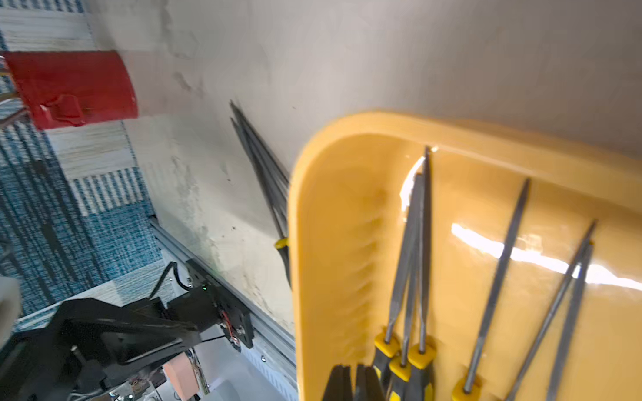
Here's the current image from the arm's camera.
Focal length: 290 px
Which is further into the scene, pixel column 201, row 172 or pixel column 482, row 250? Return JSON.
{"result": "pixel column 201, row 172"}

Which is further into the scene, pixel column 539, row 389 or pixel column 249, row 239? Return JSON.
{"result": "pixel column 249, row 239"}

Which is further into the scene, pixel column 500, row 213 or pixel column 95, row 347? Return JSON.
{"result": "pixel column 95, row 347"}

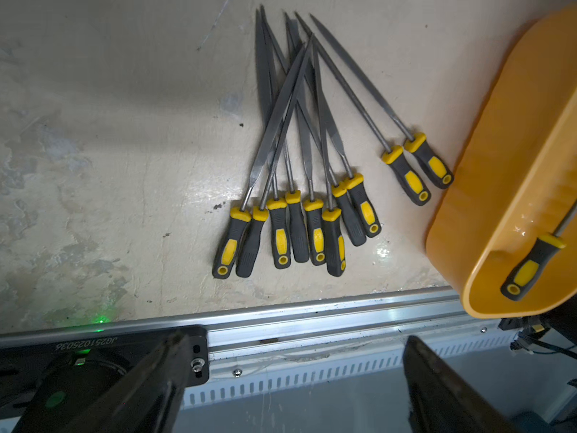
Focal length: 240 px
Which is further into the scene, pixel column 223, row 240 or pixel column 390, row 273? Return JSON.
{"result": "pixel column 390, row 273"}

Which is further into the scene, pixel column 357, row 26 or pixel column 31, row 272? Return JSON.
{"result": "pixel column 31, row 272"}

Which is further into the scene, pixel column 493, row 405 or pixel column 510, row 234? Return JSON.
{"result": "pixel column 493, row 405"}

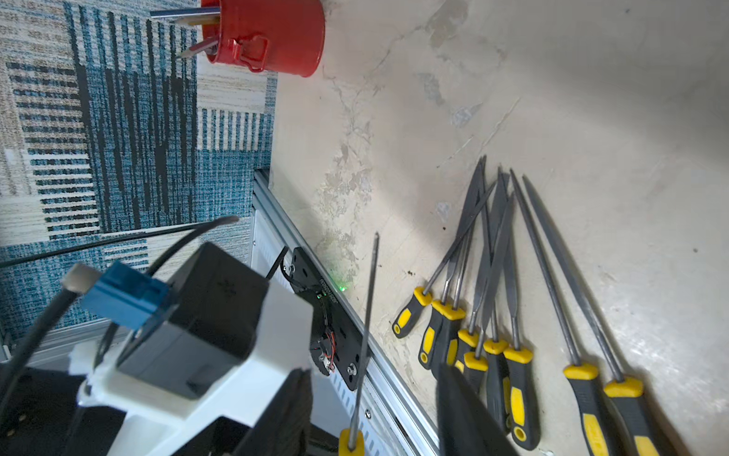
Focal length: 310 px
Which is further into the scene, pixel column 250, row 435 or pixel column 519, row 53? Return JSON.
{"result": "pixel column 519, row 53"}

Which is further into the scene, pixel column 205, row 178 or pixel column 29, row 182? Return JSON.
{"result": "pixel column 205, row 178"}

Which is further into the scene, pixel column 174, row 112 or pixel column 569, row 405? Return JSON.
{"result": "pixel column 174, row 112"}

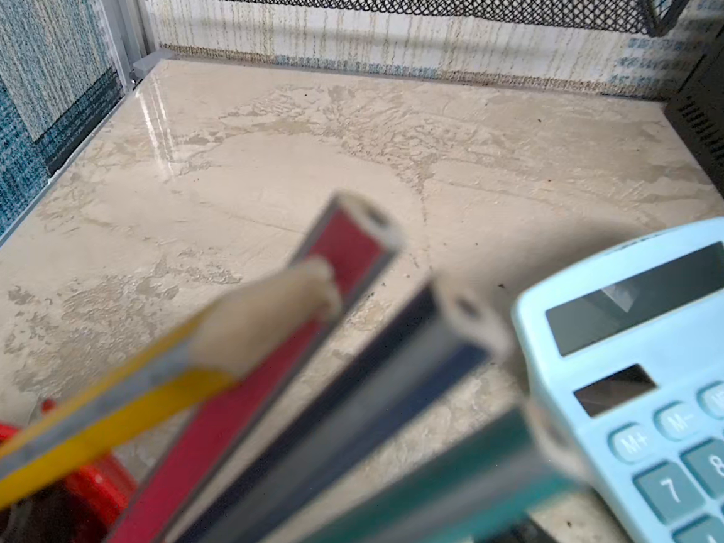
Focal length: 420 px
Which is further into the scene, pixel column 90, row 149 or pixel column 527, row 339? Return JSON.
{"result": "pixel column 90, row 149"}

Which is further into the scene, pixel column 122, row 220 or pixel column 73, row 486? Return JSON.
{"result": "pixel column 122, row 220"}

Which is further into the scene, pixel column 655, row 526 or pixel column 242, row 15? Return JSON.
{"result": "pixel column 242, row 15"}

